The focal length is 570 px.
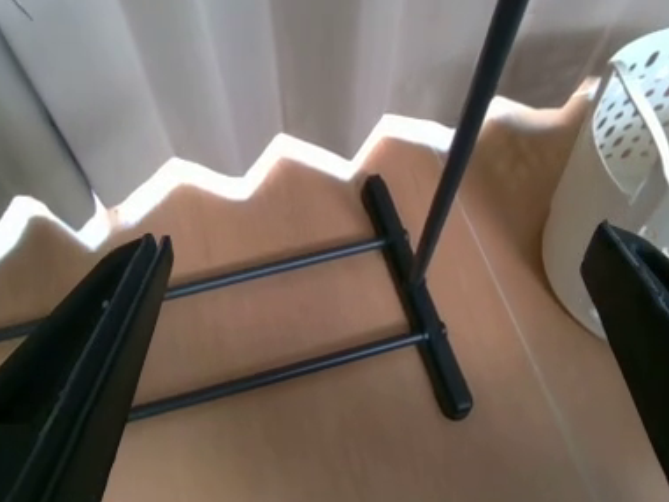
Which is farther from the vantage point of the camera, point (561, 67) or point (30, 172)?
point (561, 67)

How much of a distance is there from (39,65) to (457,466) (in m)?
0.71

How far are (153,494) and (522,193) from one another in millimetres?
748

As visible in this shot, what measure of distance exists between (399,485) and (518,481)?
160 mm

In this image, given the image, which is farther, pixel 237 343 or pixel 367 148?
pixel 367 148

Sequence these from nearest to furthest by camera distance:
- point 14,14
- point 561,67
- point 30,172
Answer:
1. point 14,14
2. point 30,172
3. point 561,67

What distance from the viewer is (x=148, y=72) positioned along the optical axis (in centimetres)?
78.2

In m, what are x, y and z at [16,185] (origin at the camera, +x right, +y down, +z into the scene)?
(-0.480, -0.099, 0.869)

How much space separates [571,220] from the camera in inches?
30.06

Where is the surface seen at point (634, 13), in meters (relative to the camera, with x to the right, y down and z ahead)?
(0.485, -0.384, 0.936)

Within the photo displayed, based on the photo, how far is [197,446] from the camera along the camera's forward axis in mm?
770

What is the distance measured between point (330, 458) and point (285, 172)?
1.624ft

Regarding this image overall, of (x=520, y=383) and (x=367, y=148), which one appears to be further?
(x=367, y=148)

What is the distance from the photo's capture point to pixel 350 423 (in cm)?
78.9

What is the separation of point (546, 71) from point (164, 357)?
2.616ft

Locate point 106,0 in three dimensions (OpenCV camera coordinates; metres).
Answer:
(-0.261, -0.286, 0.666)

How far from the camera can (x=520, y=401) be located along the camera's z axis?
809 mm

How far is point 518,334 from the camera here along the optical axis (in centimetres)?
86.4

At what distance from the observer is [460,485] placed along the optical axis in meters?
0.75

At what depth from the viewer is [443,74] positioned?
951 millimetres

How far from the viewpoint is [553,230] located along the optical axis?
0.84m

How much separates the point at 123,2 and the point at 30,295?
0.47 meters

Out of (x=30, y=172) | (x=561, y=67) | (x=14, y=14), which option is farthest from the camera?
(x=561, y=67)
